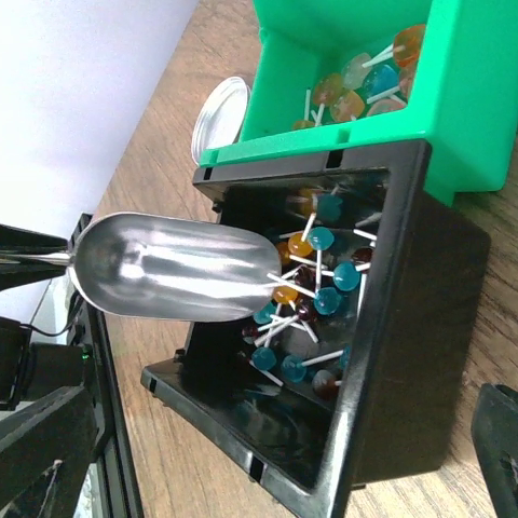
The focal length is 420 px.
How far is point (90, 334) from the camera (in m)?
0.492
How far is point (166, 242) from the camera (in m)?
0.233
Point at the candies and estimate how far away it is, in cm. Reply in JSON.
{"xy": [327, 291], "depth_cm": 22.8}
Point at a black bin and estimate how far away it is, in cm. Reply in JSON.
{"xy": [397, 324], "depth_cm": 13.1}
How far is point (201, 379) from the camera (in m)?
0.223
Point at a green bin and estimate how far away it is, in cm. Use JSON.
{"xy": [473, 97], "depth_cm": 14.8}
